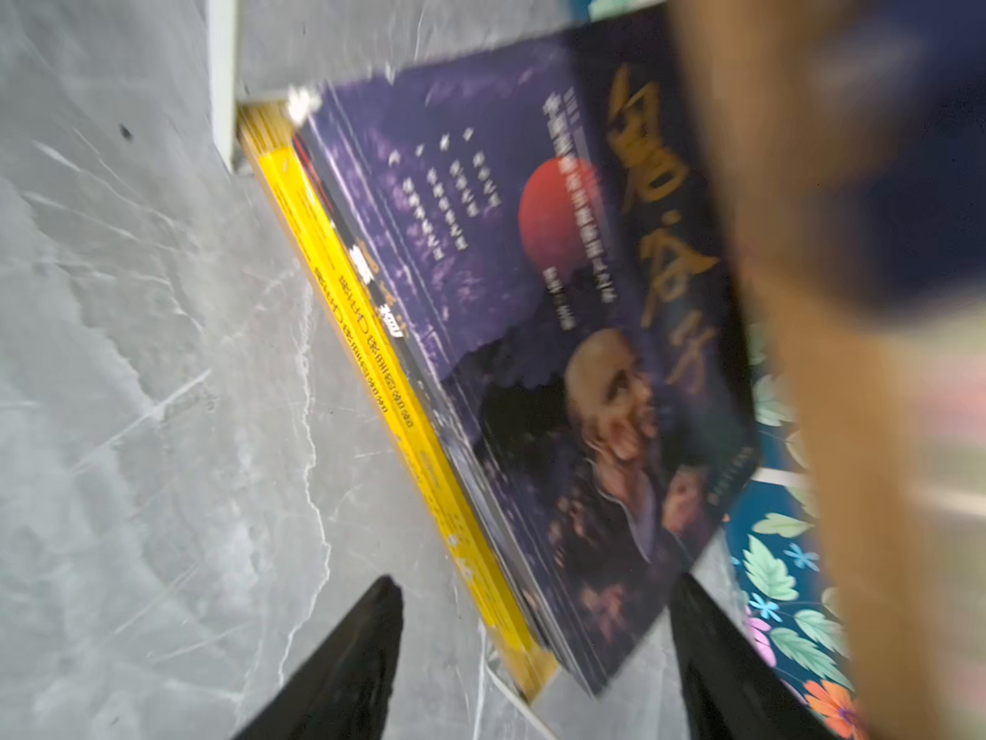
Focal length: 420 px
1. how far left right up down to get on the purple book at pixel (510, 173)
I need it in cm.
left 0.4cm and up 7.7cm
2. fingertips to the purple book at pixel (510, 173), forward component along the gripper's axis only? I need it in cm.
about 7.9cm
